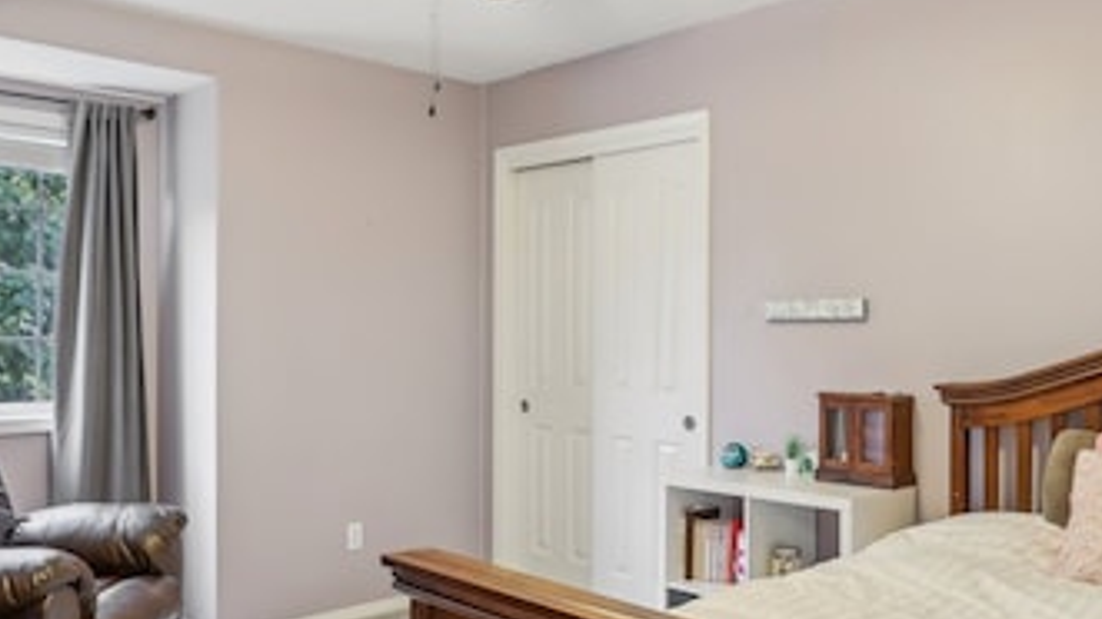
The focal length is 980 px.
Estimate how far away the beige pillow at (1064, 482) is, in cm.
261.9
